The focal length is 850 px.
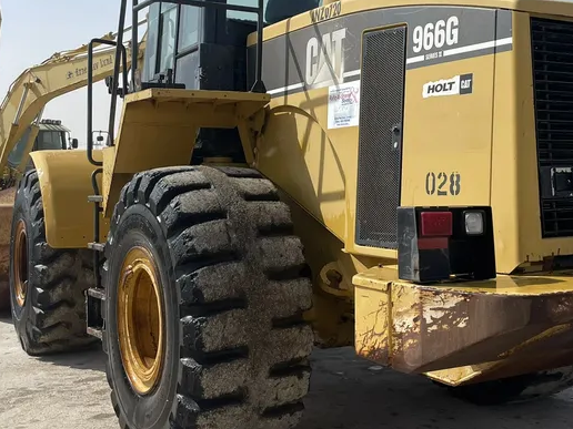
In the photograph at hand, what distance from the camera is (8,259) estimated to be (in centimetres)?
857

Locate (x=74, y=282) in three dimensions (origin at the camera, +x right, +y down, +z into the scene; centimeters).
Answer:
(-167, 53, 698)

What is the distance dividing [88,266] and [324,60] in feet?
11.1

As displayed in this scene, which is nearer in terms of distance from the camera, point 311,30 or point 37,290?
point 311,30

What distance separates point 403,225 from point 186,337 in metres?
1.21

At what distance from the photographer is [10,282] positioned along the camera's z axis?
796 centimetres

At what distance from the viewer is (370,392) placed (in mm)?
5694

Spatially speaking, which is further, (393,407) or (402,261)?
(393,407)

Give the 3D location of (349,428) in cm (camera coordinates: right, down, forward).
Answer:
(37, 123, 494)

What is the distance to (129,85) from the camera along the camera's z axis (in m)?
5.46

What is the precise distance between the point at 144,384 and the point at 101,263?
1681 millimetres

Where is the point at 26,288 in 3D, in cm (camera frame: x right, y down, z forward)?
(-215, 61, 735)

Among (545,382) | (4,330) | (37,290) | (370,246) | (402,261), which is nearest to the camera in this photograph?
(402,261)

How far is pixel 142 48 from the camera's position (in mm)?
6258

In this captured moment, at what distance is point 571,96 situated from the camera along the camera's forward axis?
11.9 ft

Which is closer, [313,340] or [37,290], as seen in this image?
[313,340]

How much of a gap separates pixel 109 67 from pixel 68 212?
7285 mm

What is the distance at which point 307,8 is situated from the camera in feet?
17.4

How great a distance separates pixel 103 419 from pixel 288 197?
1820 mm

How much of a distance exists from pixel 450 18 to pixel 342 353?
12.5ft

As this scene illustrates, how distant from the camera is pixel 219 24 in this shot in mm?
5190

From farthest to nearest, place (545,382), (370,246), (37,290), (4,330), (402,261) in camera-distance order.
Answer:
(4,330) > (37,290) > (545,382) > (370,246) > (402,261)

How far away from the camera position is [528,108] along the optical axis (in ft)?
11.4
